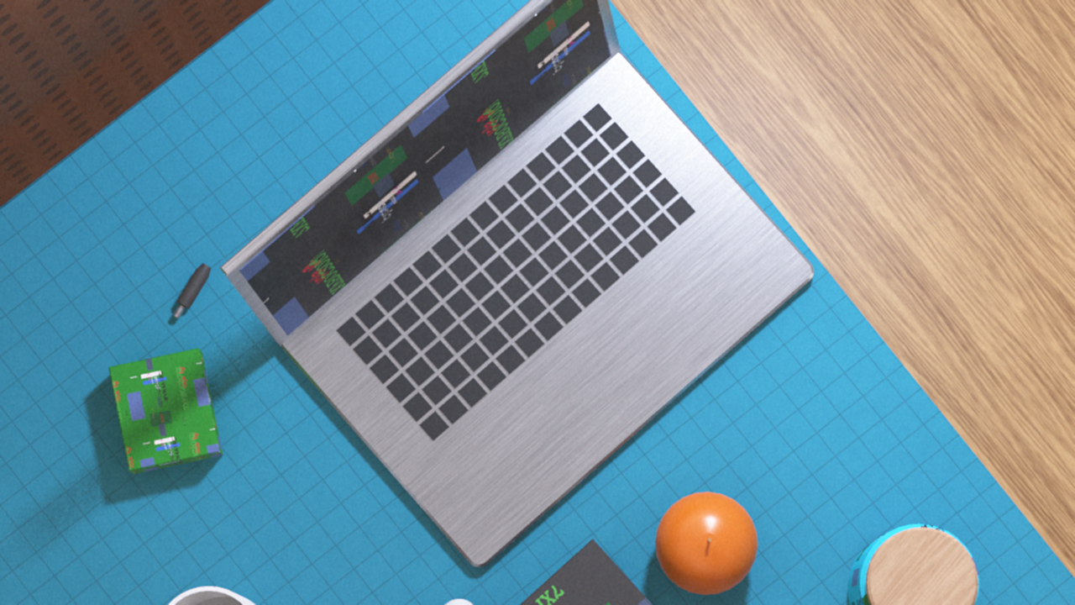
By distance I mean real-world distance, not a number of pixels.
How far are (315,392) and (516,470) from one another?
16.4 cm

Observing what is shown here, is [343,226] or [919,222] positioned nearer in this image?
[343,226]

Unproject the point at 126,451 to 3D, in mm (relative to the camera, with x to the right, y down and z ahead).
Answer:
(-305, 111, 2469)

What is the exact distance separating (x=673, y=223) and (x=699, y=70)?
82.8 centimetres

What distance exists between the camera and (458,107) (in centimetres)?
236.8

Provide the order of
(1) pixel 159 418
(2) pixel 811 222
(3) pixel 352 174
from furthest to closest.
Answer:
(2) pixel 811 222, (1) pixel 159 418, (3) pixel 352 174

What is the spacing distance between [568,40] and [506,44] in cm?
10.0

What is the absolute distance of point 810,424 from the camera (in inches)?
98.61

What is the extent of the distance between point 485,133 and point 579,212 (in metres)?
0.108

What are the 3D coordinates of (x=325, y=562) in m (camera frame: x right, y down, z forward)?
(-0.159, 0.195, 2.490)

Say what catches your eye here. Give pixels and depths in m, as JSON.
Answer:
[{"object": "laptop", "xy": [517, 274], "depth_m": 2.507}, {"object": "plug", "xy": [192, 289], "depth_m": 2.505}]

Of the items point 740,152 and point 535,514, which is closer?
point 535,514

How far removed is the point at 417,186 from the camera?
7.993 feet

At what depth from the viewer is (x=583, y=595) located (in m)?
2.407

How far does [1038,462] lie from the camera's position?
10.730 feet

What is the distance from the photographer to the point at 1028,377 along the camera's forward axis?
3281mm

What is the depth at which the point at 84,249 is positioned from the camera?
2.520 m

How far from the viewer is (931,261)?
3296mm
